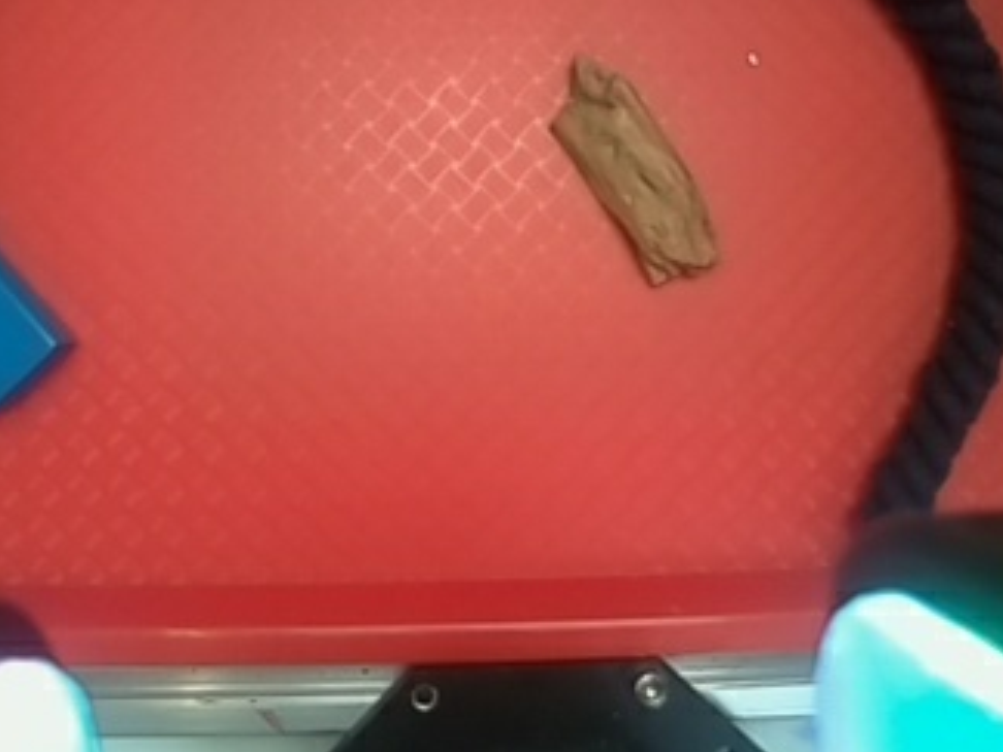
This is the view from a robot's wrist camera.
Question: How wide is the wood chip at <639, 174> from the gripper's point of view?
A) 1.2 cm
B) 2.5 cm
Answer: B

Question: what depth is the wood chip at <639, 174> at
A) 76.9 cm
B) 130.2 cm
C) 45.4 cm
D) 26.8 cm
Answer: D

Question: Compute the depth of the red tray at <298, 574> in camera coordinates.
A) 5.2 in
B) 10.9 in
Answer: B

